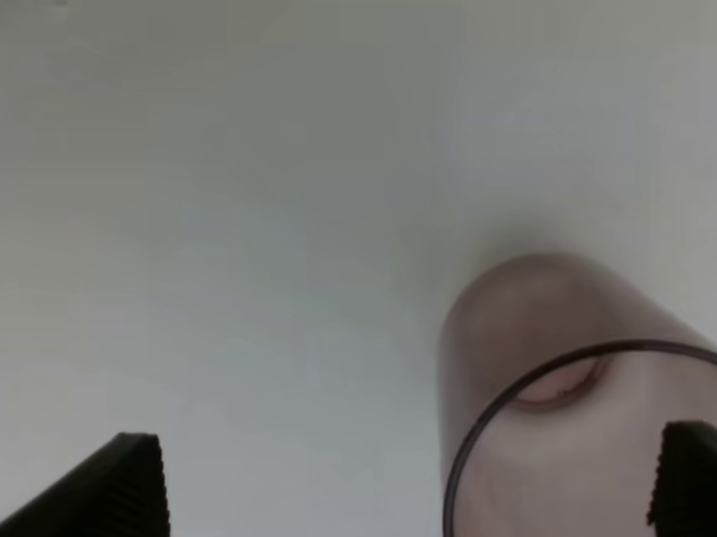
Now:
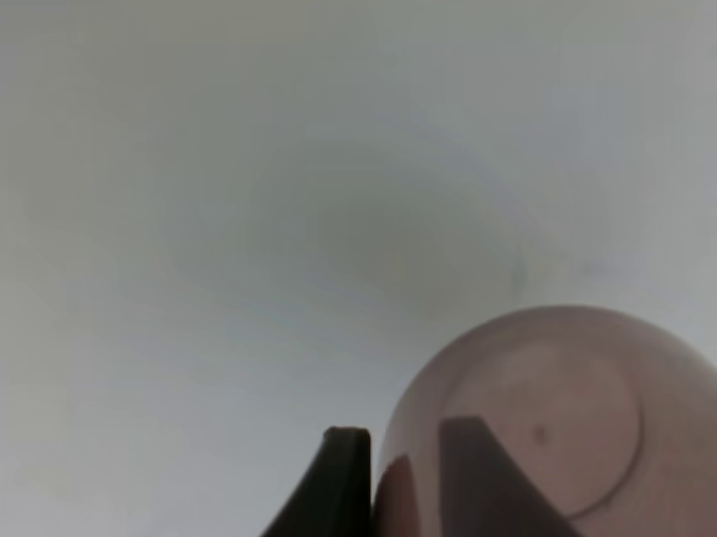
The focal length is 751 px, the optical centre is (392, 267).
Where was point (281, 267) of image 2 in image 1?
[338, 291]
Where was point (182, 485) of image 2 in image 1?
[271, 467]
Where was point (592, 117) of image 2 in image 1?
[582, 155]
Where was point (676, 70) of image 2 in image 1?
[649, 112]
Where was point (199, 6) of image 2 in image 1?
[263, 94]
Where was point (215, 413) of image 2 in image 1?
[293, 408]
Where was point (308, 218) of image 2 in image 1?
[357, 250]
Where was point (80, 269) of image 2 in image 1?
[183, 301]
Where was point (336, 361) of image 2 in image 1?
[386, 362]
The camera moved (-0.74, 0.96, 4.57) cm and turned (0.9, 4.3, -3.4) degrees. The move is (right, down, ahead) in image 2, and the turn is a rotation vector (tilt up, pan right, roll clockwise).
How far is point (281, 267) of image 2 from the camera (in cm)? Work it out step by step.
Match in image 1: (338, 291)
Lens distortion: small
Corrected for the turn = (338, 291) rotated by (-0.9, -4.3, 3.4) degrees = (279, 298)
Disparity in y = 298 - 267 = 31 px
Pixels from centre = 298 - 267 = 31 px
Depth = (focal length * move down - pixels from centre * move ahead) / disparity = (751 * 0.96 - 31 * 4.57) / 31 = (720.96 - 141.67) / 31 = 579.29 / 31 = 18.7 cm
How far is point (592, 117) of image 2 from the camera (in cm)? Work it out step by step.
Match in image 1: (582, 155)
Lens distortion: small
Corrected for the turn = (582, 155) rotated by (-0.9, -4.3, 3.4) degrees = (529, 178)
Disparity in x = 529 - 592 = -63 px
Pixels from centre = 529 - 392 = 137 px
Depth = (focal length * move right - pixels from centre * move ahead) / disparity = (751 * (-0.74) - 137 * 4.57) / (-63) = (-555.74 - 626.09) / (-63) = -1181.83 / (-63) = 18.8 cm
